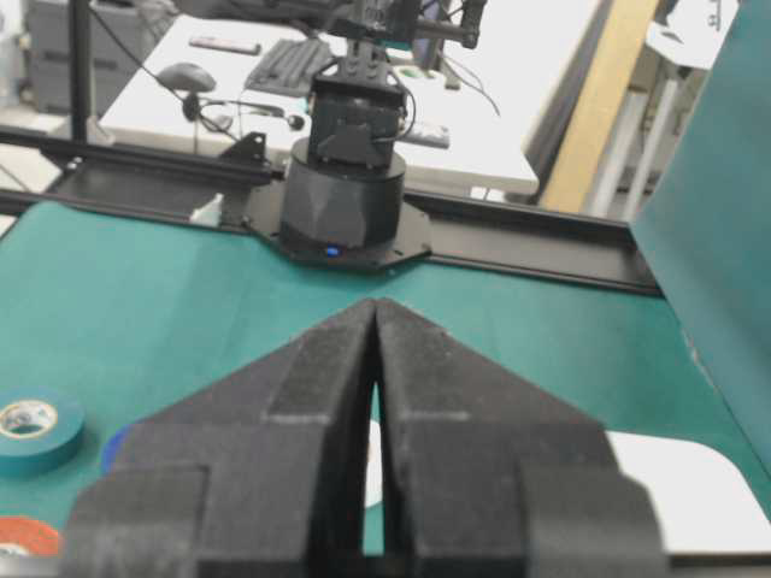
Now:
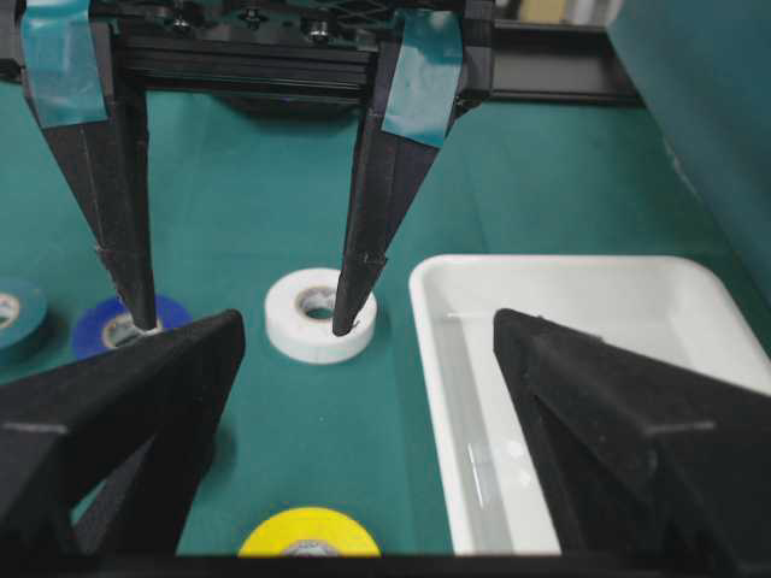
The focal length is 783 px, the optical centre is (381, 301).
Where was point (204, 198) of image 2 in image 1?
[242, 335]
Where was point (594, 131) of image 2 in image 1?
[615, 316]
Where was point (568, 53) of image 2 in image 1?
[591, 242]
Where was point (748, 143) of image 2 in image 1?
[764, 341]
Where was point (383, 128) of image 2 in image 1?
moved
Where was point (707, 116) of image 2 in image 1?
[725, 312]
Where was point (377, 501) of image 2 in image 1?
out of view
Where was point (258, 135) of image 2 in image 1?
[298, 283]
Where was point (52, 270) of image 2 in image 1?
[91, 386]
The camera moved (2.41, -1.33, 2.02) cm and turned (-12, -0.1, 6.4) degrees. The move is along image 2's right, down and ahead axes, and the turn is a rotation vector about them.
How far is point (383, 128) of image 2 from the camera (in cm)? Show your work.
Same point in image 1: it moved, so can't triangulate
Estimated depth: about 20.3 cm
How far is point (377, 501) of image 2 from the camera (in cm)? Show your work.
Same point in image 1: out of view, so can't triangulate
Estimated depth: about 43.6 cm
